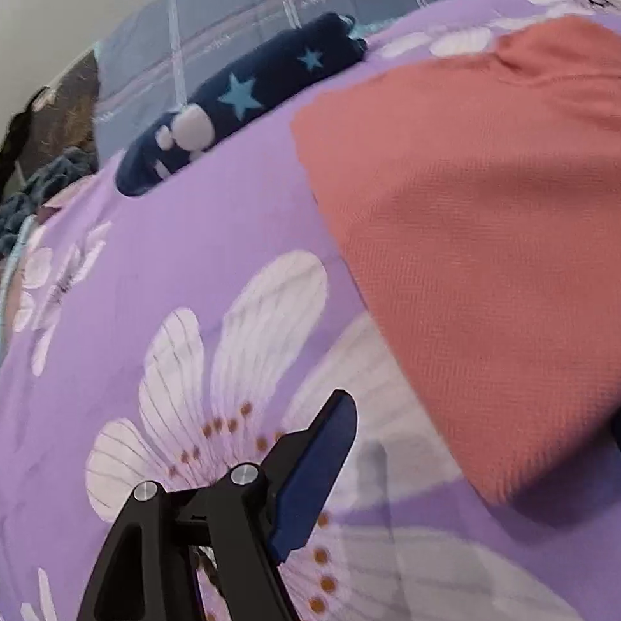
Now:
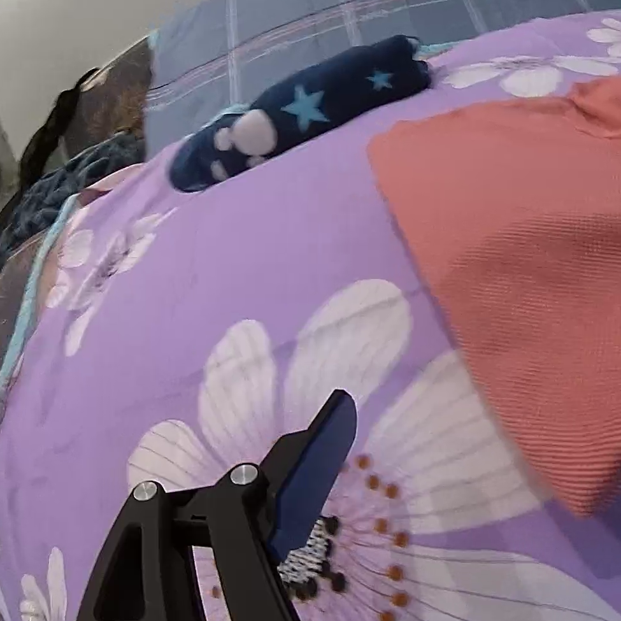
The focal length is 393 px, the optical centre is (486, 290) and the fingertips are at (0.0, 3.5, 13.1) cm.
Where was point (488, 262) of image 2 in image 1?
[398, 220]
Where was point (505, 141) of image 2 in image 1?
[420, 98]
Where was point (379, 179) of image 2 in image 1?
[299, 150]
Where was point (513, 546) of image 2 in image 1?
[438, 521]
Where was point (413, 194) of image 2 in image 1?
[330, 160]
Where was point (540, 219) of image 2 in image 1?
[449, 170]
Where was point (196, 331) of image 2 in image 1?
[138, 328]
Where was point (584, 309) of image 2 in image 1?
[504, 264]
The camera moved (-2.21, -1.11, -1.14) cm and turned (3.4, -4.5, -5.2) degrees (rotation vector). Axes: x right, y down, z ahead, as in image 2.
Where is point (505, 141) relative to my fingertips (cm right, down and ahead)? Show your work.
Same point in image 1: (420, 98)
Lens distortion: too large to triangulate
Depth by eye ≈ 22.5 cm
Right of the camera ≈ 1.1 cm
Down from the camera ≈ -9.0 cm
Offset = (right, down, depth) - fingertips = (1.1, -9.0, 22.5) - (0.0, 3.5, 13.1) = (1.1, -12.5, 9.4) cm
Is that point where the fingertips would close? no
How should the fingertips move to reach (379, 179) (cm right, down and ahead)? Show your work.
Same point in image 1: (299, 150)
Lens distortion: too large to triangulate
Depth by eye ≈ 22.9 cm
Right of the camera ≈ -6.6 cm
Down from the camera ≈ -6.8 cm
Offset = (right, down, depth) - fingertips = (-6.6, -6.8, 22.9) - (0.0, 3.5, 13.1) = (-6.6, -10.3, 9.8) cm
Is that point where the fingertips would close? no
